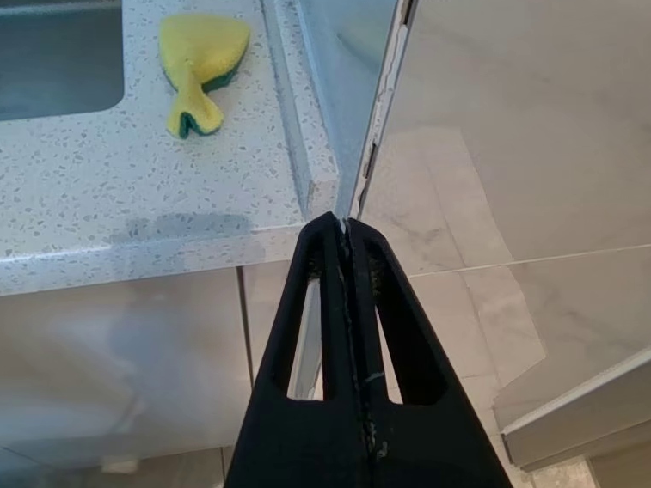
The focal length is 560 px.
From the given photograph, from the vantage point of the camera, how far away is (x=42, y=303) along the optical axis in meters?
0.351

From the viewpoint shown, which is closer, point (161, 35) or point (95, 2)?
point (161, 35)

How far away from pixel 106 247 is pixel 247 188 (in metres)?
0.087

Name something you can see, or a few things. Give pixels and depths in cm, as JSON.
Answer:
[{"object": "sponge", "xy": [199, 67], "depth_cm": 34.6}]

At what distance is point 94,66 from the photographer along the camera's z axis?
63.2cm

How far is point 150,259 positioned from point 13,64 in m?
0.463

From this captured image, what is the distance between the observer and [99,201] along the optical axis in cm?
31.2

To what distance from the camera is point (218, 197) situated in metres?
0.322

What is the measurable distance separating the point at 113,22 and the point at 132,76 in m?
0.373

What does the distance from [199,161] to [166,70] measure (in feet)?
0.227

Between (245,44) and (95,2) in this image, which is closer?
(245,44)

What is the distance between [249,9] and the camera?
397 millimetres

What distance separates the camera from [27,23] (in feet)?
2.140

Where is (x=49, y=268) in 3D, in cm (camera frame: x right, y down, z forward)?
(-15.6, 1.4, 30.1)

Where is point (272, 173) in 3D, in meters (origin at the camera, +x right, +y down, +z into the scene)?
(-0.033, -0.042, 0.334)

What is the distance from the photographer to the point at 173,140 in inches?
13.31

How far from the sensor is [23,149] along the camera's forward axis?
32.3cm
